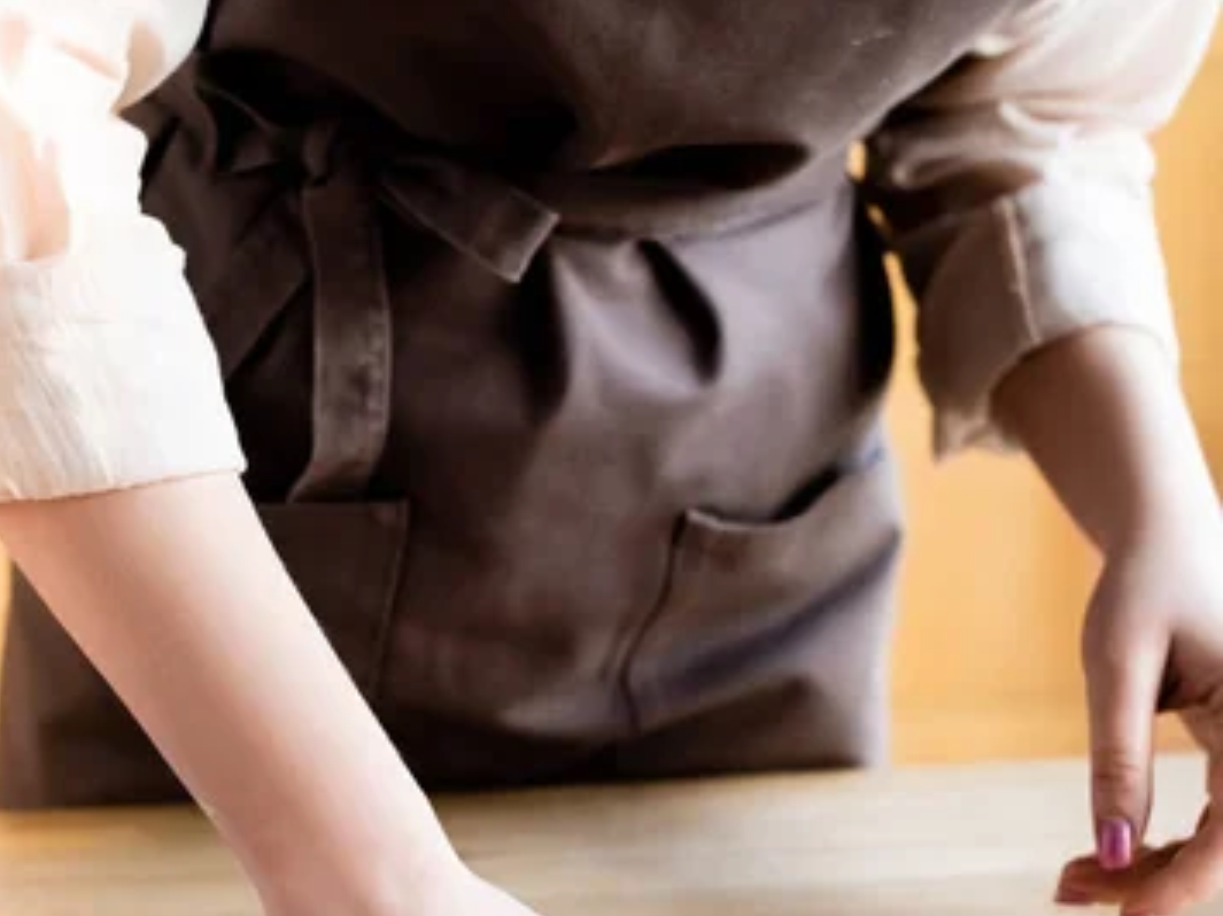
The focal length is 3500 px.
Euclidean the apron pocket near (773, 604)–the apron waist tie near (360, 259) = 0.29 metres
pixel (415, 649) distance from viewpoint = 1.62 metres
3D distance between pixel (804, 256) and pixel (77, 225) = 0.50 metres
pixel (804, 256) camera depth = 1.63 metres
the apron waist tie near (360, 259) distance from lens = 1.52 metres
the apron pocket near (773, 604) depth estimate = 1.69 metres
